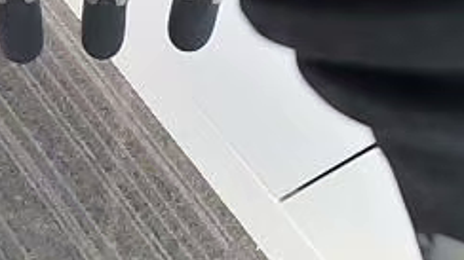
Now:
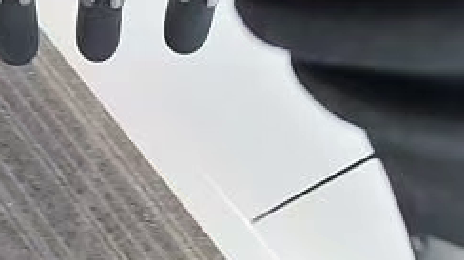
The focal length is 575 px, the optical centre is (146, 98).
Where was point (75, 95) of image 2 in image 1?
[104, 75]
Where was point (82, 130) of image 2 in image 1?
[112, 108]
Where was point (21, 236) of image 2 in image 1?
[51, 210]
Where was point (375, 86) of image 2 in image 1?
on the gripper
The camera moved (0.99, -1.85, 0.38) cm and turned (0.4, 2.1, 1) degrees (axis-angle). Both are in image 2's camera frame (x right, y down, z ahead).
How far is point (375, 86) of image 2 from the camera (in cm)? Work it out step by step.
Match in image 1: it moves with the camera, so can't triangulate
Depth by eye: about 6.3 cm
